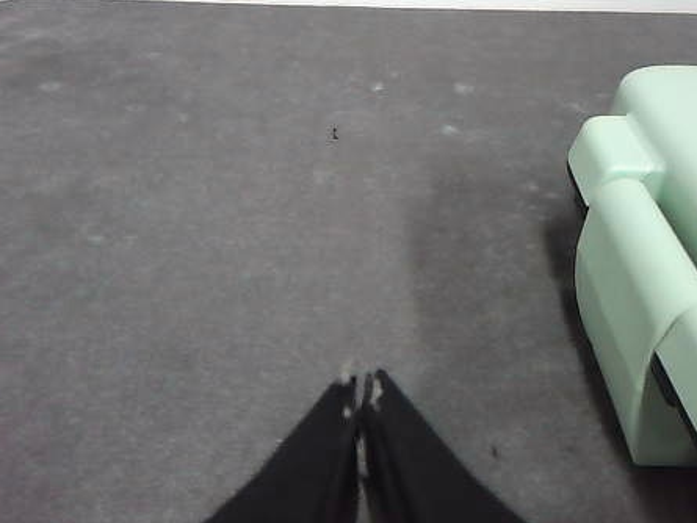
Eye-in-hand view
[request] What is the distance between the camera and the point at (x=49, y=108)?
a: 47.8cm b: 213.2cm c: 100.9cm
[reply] a
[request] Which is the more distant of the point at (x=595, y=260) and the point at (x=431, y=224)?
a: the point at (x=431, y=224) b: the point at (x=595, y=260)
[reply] a
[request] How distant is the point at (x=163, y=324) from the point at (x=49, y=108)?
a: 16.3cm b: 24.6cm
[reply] b
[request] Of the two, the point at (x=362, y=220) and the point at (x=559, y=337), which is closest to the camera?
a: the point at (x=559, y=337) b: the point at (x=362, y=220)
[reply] a
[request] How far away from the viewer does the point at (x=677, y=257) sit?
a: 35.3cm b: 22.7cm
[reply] b
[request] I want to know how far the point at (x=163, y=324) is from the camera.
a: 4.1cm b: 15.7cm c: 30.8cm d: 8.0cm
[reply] c
